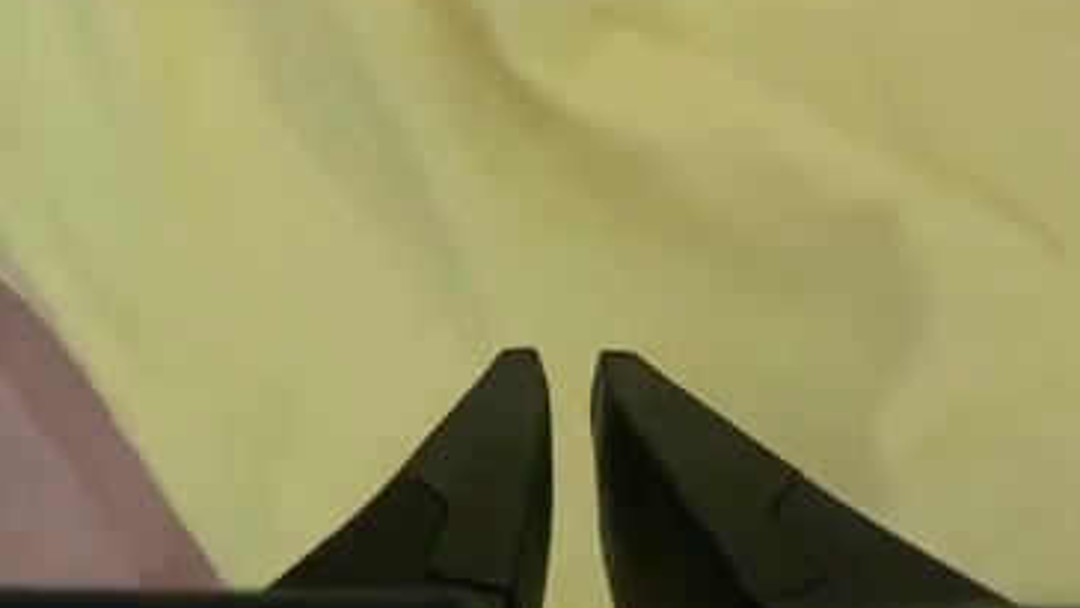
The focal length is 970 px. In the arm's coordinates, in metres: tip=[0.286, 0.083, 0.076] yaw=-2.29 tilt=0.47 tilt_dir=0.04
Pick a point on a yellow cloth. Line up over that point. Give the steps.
Yellow cloth: pixel (416, 19)
Going straight down, the gripper lands at: (675, 303)
Offset right in the image ≈ -0.055 m
Offset up in the image ≈ 0.058 m
Image right, in the arm's axes = (cos(yaw), sin(yaw)) = (cos(-2.29), sin(-2.29)) = (-0.659, -0.752)
Image up, in the arm's axes = (-sin(yaw), cos(yaw)) = (0.752, -0.659)
Move = offset right · image right + offset up · image up = -0.055 · (-0.659, -0.752) + 0.058 · (0.752, -0.659) = (0.080, 0.003) m
New position = tip + move = (0.286, 0.083) + (0.080, 0.003) = (0.366, 0.086) m
Distance to move = √(0.080² + 0.003²) = 0.080 m
Lined up before moving (within 0.02 m)? 0.080 ≥ 0.02, so no
